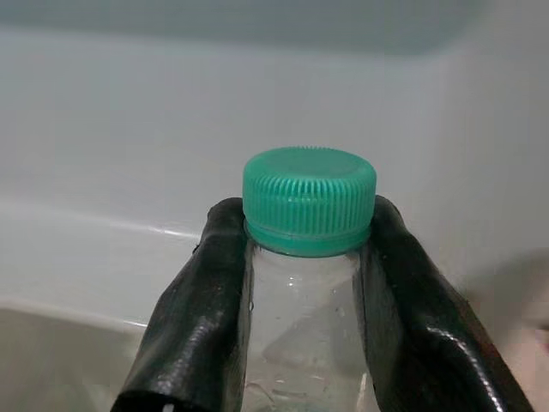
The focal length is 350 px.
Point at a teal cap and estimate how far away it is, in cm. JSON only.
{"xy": [310, 196], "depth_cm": 6.8}
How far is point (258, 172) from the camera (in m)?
0.074
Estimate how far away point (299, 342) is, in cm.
9.1
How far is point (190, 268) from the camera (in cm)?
6.7
